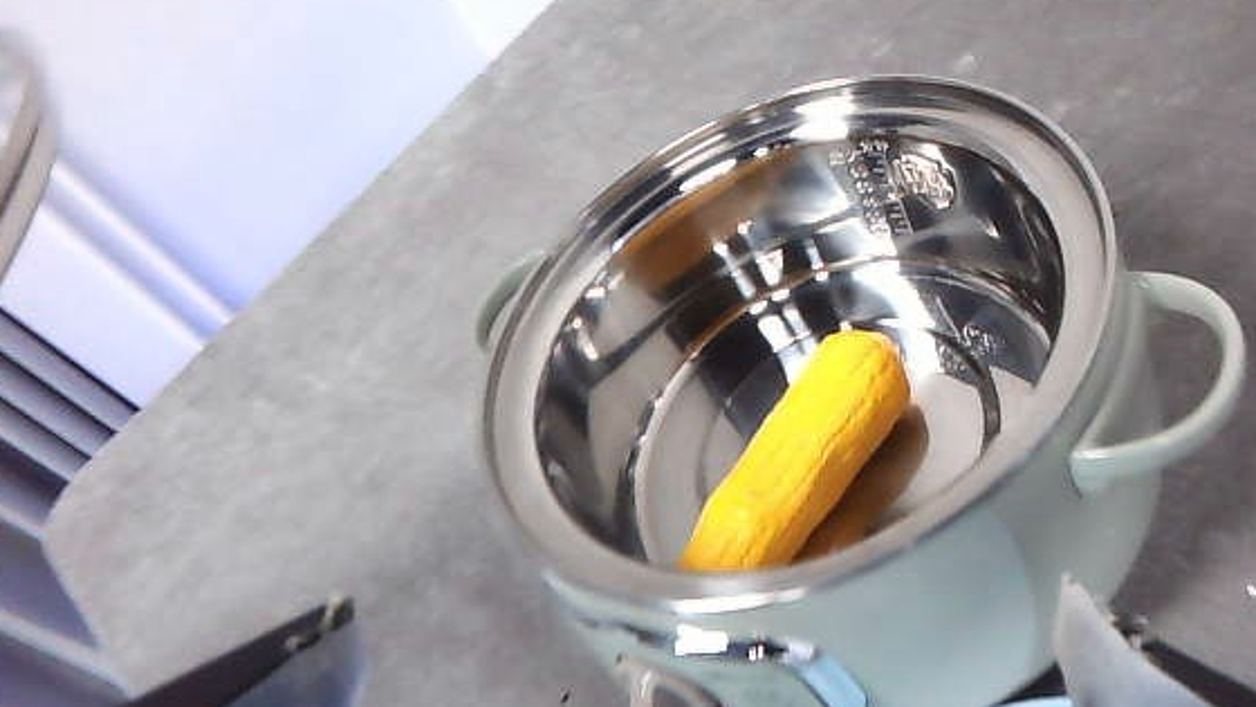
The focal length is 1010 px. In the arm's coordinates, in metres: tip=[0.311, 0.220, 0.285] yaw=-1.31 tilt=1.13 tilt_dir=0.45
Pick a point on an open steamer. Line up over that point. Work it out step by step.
Open steamer: at (882, 613)
Going straight down, the gripper lands: below the image
Offset right in the image ≈ -0.005 m
Offset up in the image ≈ 0.089 m
Image right, in the arm's axes = (cos(yaw), sin(yaw)) = (cos(-1.31), sin(-1.31)) = (0.258, -0.966)
Image up, in the arm's axes = (-sin(yaw), cos(yaw)) = (0.966, 0.258)
Move = offset right * image right + offset up * image up = -0.005 * (0.258, -0.966) + 0.089 * (0.966, 0.258) = (0.085, 0.028) m
Target = tip + move = (0.311, 0.220) + (0.085, 0.028) = (0.396, 0.248) m
Distance to move = sqrt(0.085^2 + 0.028^2) = 0.089 m
Already lined up (within 0.02 m)? 0.089 >= 0.02, so no
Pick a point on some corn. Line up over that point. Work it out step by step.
Corn: at (801, 452)
Going straight down, the gripper lands: below the image
Offset right in the image ≈ -0.031 m
Offset up in the image ≈ 0.177 m
Image right, in the arm's axes = (cos(yaw), sin(yaw)) = (cos(-1.31), sin(-1.31)) = (0.258, -0.966)
Image up, in the arm's axes = (-sin(yaw), cos(yaw)) = (0.966, 0.258)
Move = offset right * image right + offset up * image up = -0.031 * (0.258, -0.966) + 0.177 * (0.966, 0.258) = (0.163, 0.076) m
Target = tip + move = (0.311, 0.220) + (0.163, 0.076) = (0.474, 0.296) m
Distance to move = sqrt(0.163^2 + 0.076^2) = 0.180 m
Already lined up (within 0.02 m)? 0.180 >= 0.02, so no
